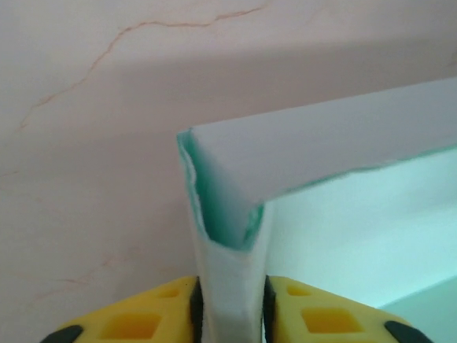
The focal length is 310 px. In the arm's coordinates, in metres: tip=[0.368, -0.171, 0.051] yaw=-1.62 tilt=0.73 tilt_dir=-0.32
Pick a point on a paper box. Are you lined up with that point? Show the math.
Paper box: pixel (348, 197)
Going straight down, the gripper lands at: (214, 282)
Gap right in the image ≈ 0.062 m
Gap up in the image ≈ 0.036 m
Image right, in the arm's axes = (cos(yaw), sin(yaw)) = (cos(-1.62), sin(-1.62)) = (-0.049, -0.999)
Image up, in the arm's axes = (-sin(yaw), cos(yaw)) = (0.999, -0.049)
Move = gap right · image right + gap up · image up = 0.062 · (-0.049, -0.999) + 0.036 · (0.999, -0.049) = (0.033, -0.064) m
Goal = tip + move = (0.368, -0.171) + (0.033, -0.064) = (0.401, -0.235) m
Length of the move = √(0.033² + (-0.064)²) = 0.072 m
Lined up (within 0.02 m)? 0.072 ≥ 0.02, so no
